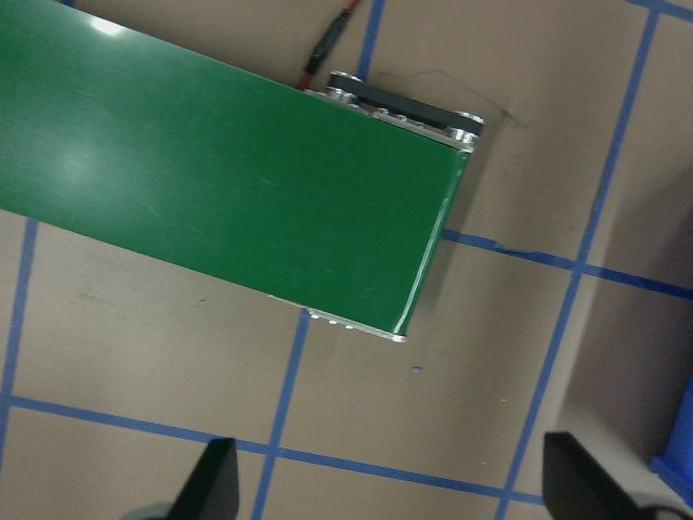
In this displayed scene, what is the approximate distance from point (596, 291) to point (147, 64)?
427 millimetres

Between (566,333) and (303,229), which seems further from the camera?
(566,333)

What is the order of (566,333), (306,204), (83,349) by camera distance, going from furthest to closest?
(566,333) > (83,349) > (306,204)

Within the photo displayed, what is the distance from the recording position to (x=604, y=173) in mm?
453

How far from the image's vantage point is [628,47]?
1.427 feet

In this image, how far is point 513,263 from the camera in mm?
462

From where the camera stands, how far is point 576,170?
45.1cm

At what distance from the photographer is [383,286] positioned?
0.39m

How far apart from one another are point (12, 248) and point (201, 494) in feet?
1.35

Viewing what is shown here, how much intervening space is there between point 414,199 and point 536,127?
0.496 feet

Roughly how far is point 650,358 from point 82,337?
21.03 inches

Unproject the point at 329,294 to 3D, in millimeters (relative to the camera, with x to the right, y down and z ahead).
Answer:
(-18, 29, 383)

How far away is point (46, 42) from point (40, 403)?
310 mm

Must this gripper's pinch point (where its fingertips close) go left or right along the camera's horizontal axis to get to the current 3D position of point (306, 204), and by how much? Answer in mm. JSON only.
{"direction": "left", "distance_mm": 45}

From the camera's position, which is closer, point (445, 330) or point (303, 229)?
point (303, 229)

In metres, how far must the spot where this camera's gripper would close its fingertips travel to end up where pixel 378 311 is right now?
0.23

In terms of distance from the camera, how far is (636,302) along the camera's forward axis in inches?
18.80

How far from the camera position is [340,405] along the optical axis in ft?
1.55

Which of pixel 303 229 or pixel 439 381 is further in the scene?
pixel 439 381

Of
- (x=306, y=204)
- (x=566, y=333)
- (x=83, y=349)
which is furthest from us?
(x=566, y=333)

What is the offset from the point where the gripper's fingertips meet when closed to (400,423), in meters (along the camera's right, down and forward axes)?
(0.034, 0.100, 0.321)

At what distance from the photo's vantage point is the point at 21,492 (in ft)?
1.53

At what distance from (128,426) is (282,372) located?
0.15 m

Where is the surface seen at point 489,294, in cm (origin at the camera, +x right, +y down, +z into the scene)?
(12.7, 3.5, 46.5)

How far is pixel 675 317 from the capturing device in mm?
483

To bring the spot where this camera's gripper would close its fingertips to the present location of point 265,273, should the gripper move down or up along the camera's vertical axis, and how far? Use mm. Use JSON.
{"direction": "up", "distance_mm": 47}

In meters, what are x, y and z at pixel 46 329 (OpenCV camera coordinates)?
(-0.272, 0.065, 0.442)
